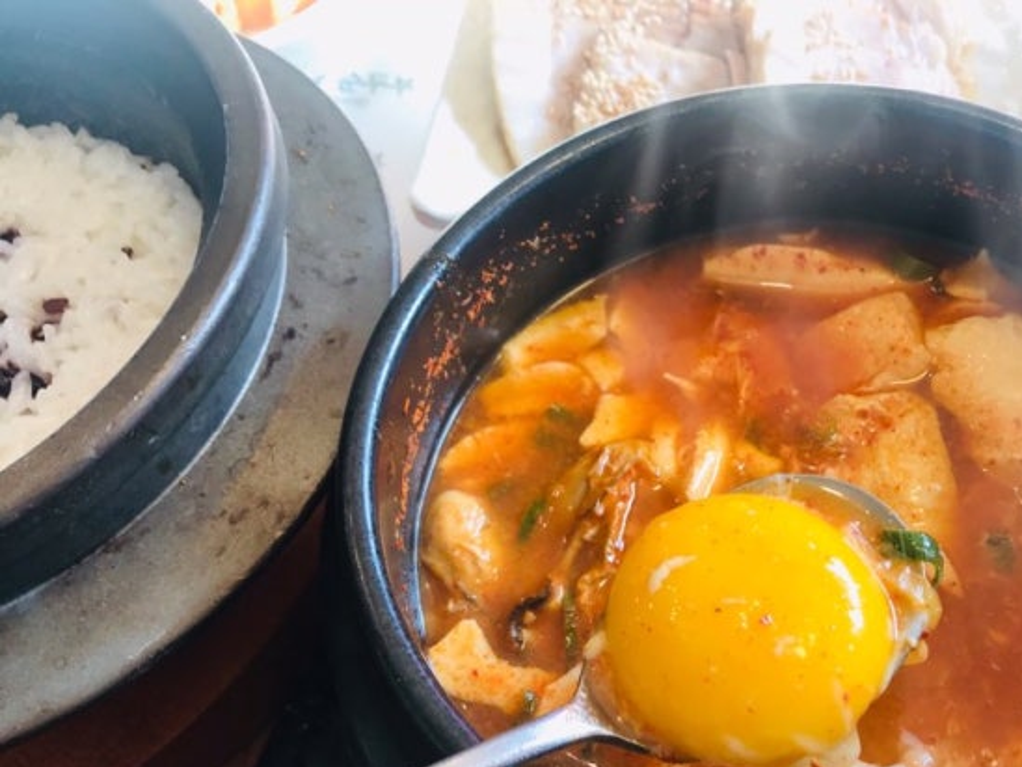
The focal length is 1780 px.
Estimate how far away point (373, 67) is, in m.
0.362
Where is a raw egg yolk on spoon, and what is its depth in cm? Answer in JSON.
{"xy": [745, 632], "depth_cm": 22.9}
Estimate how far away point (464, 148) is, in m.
0.328
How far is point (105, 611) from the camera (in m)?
0.248
